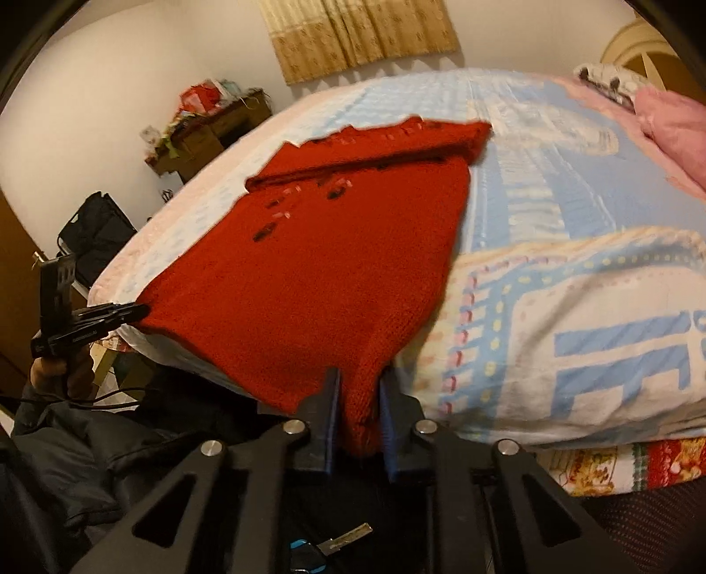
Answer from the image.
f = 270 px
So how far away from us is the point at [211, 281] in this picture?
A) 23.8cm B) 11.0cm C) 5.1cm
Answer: A) 23.8cm
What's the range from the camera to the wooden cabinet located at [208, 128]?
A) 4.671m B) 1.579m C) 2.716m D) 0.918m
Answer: B) 1.579m
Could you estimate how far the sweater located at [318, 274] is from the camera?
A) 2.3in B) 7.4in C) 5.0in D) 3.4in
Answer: B) 7.4in
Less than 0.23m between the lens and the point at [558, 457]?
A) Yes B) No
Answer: A) Yes
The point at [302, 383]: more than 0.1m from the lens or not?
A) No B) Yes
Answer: B) Yes
